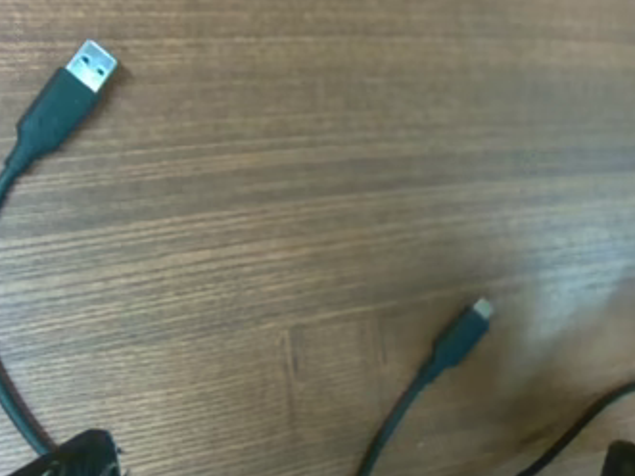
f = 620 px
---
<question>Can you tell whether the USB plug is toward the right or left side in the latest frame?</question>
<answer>Left</answer>
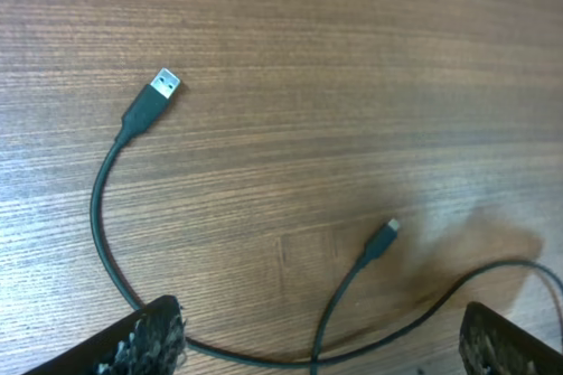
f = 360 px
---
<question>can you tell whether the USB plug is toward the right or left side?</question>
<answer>Left</answer>
